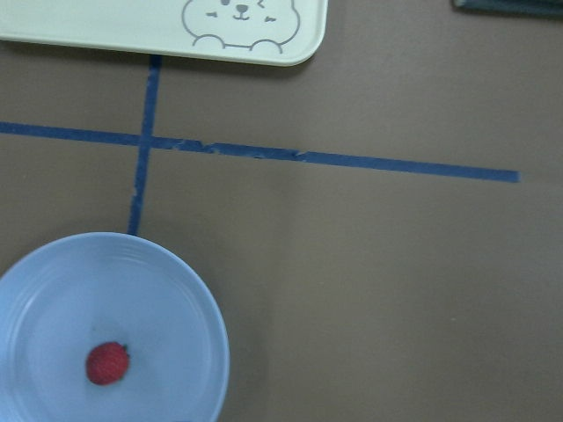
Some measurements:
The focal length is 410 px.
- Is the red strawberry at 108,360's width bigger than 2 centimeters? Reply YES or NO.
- YES
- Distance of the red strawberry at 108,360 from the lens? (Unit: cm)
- 31.6 centimeters
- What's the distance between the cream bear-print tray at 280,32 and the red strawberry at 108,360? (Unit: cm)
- 30.6 centimeters
